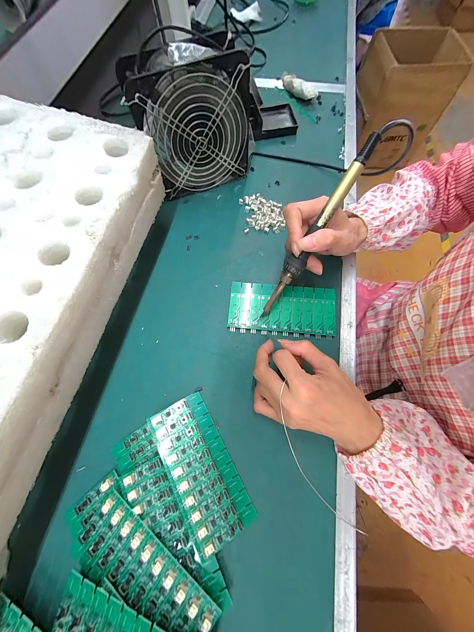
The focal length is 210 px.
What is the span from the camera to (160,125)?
0.858 ft

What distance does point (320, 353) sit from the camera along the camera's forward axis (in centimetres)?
22.0

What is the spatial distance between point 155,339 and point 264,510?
0.227 meters

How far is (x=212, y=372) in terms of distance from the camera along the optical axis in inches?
10.47

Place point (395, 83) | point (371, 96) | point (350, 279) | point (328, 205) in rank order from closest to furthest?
1. point (328, 205)
2. point (350, 279)
3. point (395, 83)
4. point (371, 96)

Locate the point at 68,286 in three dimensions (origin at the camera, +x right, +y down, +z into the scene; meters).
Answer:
(-0.142, -0.025, 0.179)

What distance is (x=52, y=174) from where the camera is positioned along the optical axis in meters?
0.214

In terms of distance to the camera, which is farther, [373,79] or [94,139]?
[373,79]

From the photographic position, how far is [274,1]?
0.600m

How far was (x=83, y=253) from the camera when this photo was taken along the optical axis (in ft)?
0.622

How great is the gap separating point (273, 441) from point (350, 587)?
13.5 cm

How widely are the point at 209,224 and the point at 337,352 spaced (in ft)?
0.890

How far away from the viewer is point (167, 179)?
12.89 inches

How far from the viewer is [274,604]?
0.197 m

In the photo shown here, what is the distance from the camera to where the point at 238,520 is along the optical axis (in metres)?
0.211

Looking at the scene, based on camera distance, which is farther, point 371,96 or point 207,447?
point 371,96

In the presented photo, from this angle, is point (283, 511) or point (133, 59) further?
point (133, 59)

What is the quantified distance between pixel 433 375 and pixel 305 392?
0.154m

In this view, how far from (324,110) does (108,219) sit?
0.503 m

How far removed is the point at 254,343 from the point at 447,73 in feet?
5.811

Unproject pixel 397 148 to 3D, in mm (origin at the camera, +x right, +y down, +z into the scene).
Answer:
(988, -1027, 1304)

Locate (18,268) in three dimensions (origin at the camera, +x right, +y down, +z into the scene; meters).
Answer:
(-0.186, -0.040, 0.181)

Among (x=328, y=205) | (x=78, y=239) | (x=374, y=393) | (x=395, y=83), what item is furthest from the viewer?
(x=395, y=83)
